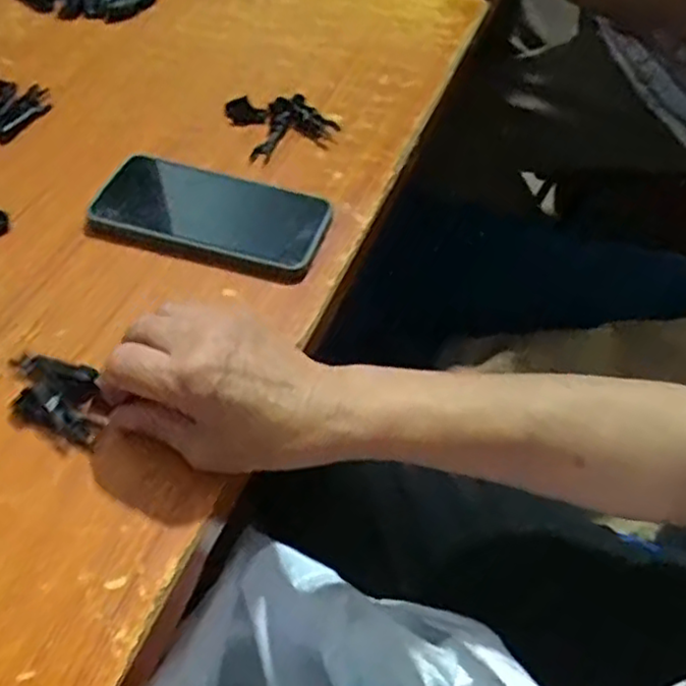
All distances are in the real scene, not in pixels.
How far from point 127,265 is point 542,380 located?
28.3 centimetres

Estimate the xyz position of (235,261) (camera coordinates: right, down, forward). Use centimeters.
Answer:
(-7.3, -5.5, 47.1)

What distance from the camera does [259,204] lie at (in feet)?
1.62

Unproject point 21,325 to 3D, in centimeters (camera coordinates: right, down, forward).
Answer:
(-20.2, -1.1, 43.7)

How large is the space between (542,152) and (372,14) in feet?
1.23

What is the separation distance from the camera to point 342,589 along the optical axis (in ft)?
1.50

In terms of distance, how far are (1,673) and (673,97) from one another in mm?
834

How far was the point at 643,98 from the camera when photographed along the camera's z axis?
799mm

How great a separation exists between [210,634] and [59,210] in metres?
0.34

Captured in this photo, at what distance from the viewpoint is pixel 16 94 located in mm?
589

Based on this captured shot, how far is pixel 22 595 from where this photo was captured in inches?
13.20

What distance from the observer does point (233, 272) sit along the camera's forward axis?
0.47m

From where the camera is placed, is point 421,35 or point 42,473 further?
point 421,35

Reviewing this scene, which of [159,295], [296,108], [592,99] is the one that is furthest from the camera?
[592,99]

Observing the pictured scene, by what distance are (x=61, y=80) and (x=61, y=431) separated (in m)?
0.37

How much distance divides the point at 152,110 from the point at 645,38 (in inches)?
21.58

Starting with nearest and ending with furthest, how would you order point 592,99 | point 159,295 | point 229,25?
point 159,295, point 229,25, point 592,99

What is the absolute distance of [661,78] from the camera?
79.2 centimetres

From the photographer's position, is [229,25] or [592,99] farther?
[592,99]

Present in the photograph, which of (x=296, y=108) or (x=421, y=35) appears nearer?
(x=296, y=108)

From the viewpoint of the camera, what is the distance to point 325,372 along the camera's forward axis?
37.5cm

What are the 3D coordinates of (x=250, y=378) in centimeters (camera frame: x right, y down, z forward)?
(-4.6, 1.7, 34.7)

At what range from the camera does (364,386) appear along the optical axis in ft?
1.23
